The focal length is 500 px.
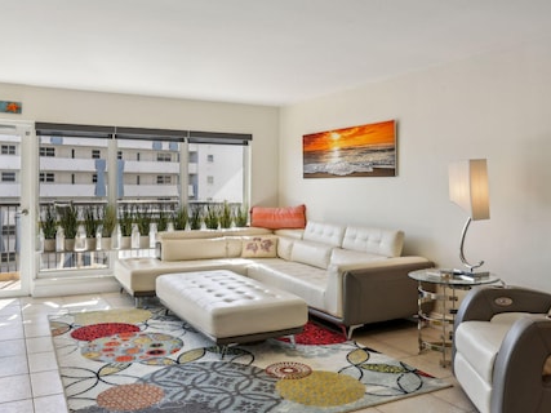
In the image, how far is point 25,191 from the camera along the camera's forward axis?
5953mm

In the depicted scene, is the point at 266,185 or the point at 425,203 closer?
the point at 425,203

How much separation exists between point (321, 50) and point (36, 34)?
2.34 meters

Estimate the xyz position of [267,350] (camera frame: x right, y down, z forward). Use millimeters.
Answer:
(-64, 1148, 4001)

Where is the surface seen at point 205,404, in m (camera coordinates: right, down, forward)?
(-0.42, 1.19, 3.02)

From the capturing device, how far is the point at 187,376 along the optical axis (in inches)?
136

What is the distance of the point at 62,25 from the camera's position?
3649mm

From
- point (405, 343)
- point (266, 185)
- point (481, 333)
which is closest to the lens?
point (481, 333)

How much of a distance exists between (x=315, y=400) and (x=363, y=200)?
3076 millimetres

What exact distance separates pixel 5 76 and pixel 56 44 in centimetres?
164

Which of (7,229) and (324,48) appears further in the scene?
(7,229)

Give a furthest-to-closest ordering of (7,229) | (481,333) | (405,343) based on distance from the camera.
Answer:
(7,229) > (405,343) > (481,333)

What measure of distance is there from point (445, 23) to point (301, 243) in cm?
306

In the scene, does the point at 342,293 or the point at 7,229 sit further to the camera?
the point at 7,229

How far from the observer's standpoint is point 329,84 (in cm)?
578

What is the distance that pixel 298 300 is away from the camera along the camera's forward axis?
159 inches

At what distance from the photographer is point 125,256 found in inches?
262

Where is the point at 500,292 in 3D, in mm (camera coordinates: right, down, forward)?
(1460, 558, 3301)

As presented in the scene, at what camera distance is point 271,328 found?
12.7 ft

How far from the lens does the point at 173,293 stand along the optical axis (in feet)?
14.8

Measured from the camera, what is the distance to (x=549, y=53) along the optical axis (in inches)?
152

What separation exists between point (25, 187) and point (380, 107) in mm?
4273

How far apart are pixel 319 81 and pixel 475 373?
147 inches
